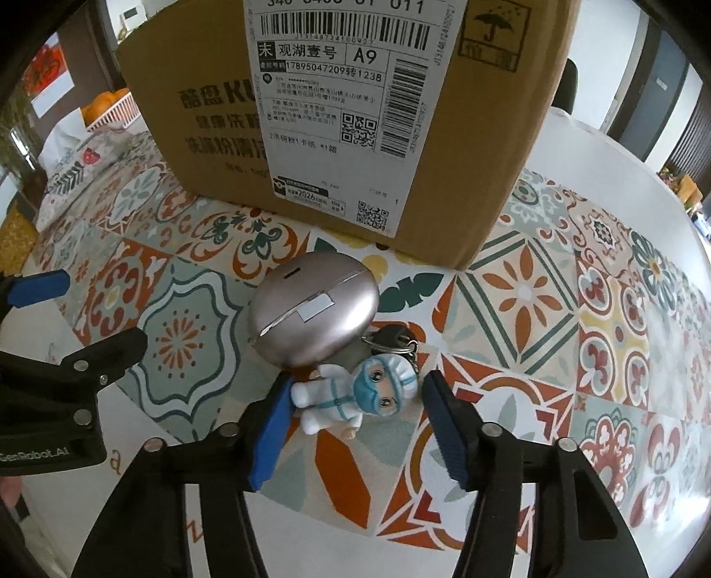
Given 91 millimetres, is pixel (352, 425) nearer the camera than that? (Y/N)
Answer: N
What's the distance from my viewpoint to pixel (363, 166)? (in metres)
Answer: 0.109 metres
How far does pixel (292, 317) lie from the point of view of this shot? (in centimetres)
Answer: 11.0 centimetres
